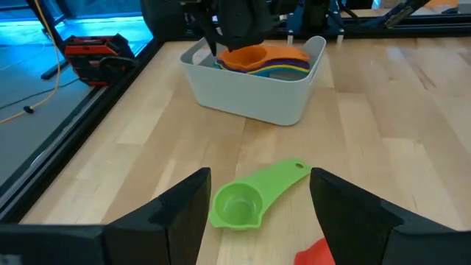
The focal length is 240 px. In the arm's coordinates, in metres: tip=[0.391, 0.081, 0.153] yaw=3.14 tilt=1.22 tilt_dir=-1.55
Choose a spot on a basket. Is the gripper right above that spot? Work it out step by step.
Basket: at (250, 96)
Spot straight below the gripper: below the picture
Gap right in the picture ≈ 0.000 m
Gap up in the picture ≈ 0.213 m
Picture right, in the arm's axes = (cos(yaw), sin(yaw)) = (cos(3.14), sin(3.14)) = (-1.000, 0.002)
Picture up, in the arm's axes = (-sin(yaw), cos(yaw)) = (-0.002, -1.000)
Move = gap right × picture right + gap up × picture up = 0.000 × (-1.000, 0.002) + 0.213 × (-0.002, -1.000) = (0.000, -0.213) m
Target = tip + move = (0.391, 0.081) + (0.000, -0.213) = (0.391, -0.132) m
Length of the move = √(0.000² + (-0.213)²) = 0.213 m
Lined up (within 0.02 m)? 0.213 ≥ 0.02, so no
